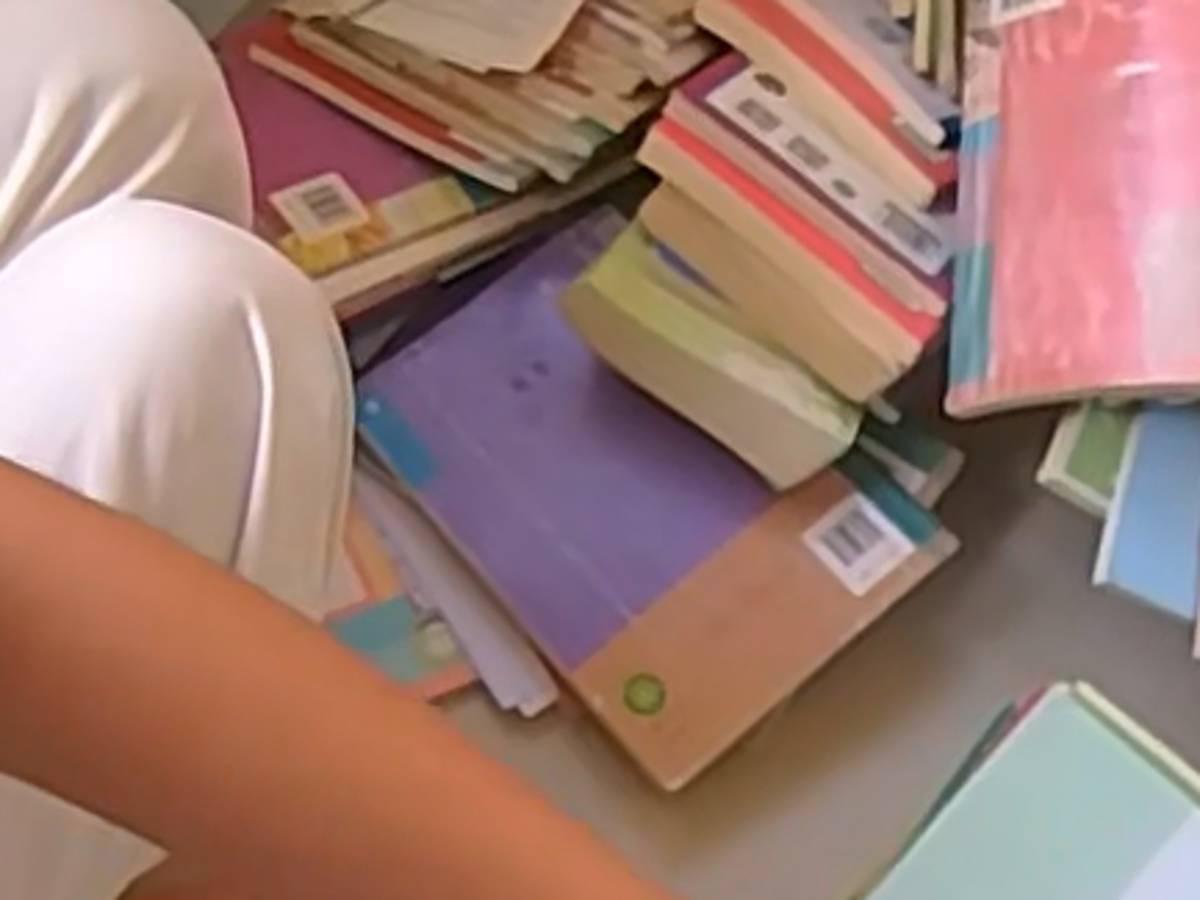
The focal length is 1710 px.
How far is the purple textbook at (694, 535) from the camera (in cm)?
85.2
